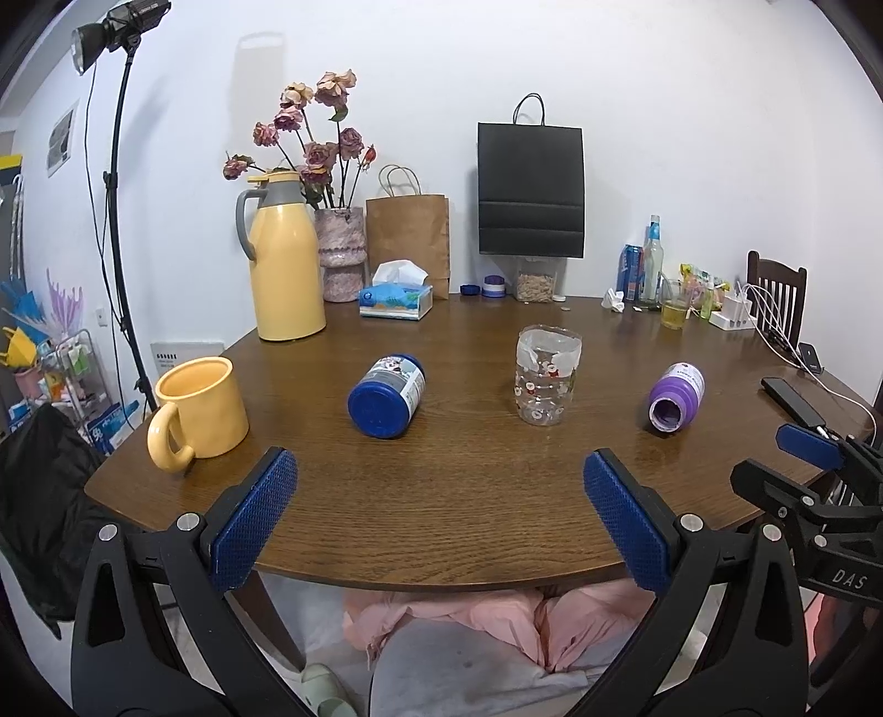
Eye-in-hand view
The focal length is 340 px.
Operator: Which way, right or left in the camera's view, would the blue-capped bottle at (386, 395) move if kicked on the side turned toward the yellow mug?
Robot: Right.
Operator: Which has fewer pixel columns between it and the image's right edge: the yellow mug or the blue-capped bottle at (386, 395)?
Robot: The blue-capped bottle.
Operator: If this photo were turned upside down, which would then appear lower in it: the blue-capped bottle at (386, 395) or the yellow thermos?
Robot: The yellow thermos.
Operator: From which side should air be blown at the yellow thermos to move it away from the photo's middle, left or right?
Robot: Right.
